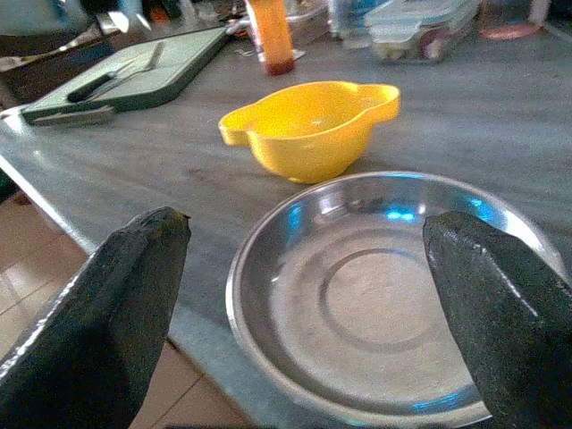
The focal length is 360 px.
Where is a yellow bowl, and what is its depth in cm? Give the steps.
Location: (305, 149)
Endpoints: (251, 147), (399, 110)
Apparent size = sqrt((399 - 251)^2 + (147 - 110)^2) = 153 px
True size: about 11.4 cm
Depth = focal length * true size / apparent size = 360 * 11.4 / 153 = 26.8 cm
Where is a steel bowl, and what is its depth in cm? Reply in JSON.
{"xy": [334, 310], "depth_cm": 19.4}
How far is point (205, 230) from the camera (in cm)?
28.2
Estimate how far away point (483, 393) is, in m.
0.073
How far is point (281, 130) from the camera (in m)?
0.329
